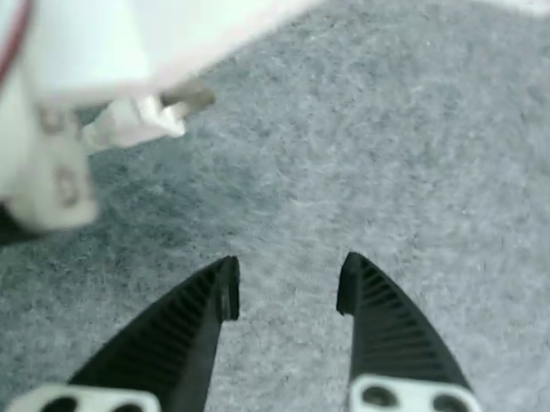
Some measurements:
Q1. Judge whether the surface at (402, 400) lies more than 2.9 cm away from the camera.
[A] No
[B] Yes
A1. B

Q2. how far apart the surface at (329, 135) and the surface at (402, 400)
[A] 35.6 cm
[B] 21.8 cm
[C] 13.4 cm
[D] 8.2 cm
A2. C

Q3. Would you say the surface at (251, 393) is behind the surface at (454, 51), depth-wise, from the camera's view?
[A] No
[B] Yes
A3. A

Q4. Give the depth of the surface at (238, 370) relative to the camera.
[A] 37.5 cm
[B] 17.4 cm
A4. B

